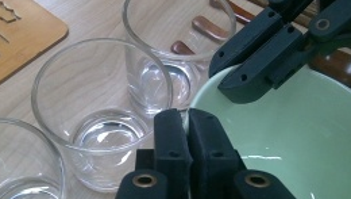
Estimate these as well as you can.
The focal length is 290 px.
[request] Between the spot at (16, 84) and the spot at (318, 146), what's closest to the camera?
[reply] The spot at (318, 146), it seems.
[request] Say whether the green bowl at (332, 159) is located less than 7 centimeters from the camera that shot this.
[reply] No.
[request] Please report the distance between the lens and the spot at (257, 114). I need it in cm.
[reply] About 17.1 centimeters.
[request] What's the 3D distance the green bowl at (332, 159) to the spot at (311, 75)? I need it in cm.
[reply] My estimate is 5.0 centimeters.
